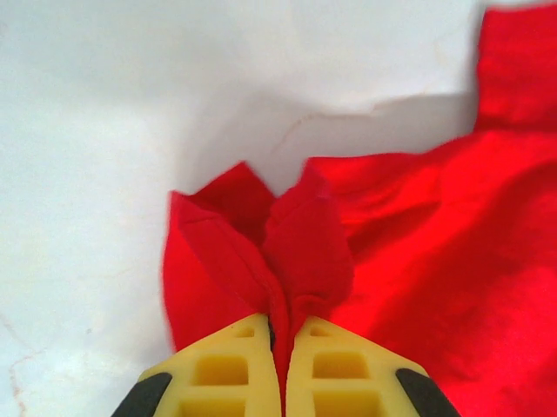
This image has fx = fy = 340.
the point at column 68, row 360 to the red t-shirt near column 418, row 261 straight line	24 centimetres.
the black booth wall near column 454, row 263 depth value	No black booth wall in view.
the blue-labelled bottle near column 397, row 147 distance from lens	Not in this picture.
